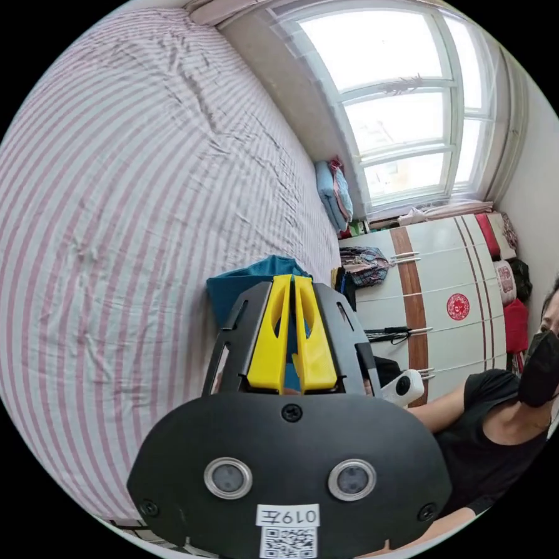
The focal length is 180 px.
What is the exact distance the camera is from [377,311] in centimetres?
219.8

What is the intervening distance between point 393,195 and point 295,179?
238.2 centimetres

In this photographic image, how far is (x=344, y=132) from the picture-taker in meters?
1.35

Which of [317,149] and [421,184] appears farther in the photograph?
[421,184]

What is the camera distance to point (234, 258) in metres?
0.54

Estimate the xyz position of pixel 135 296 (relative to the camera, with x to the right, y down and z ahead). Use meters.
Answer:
(-0.270, 0.033, 0.267)

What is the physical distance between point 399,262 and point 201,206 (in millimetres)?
2642

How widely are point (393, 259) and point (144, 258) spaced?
2.77m

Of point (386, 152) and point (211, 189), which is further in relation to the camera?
point (386, 152)

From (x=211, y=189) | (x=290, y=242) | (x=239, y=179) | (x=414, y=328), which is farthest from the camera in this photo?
(x=414, y=328)

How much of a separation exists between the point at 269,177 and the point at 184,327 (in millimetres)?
760

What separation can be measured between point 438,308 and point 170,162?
2.88 metres

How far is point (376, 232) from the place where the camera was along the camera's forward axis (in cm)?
251.8

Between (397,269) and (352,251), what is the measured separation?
0.74 metres

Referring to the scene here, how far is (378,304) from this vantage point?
2214 mm

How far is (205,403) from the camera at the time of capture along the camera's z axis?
0.05m

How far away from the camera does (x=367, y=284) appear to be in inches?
87.34

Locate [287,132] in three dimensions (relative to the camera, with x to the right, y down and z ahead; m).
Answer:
(0.058, -1.205, 1.151)

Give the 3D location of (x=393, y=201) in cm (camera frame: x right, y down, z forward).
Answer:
(193.4, -132.2, 243.9)

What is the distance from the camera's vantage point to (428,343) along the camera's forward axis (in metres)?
1.71

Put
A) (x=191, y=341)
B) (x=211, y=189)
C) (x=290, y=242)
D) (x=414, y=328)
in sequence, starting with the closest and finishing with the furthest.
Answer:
(x=191, y=341)
(x=211, y=189)
(x=290, y=242)
(x=414, y=328)

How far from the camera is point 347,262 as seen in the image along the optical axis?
233.9cm

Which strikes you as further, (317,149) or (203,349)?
(317,149)
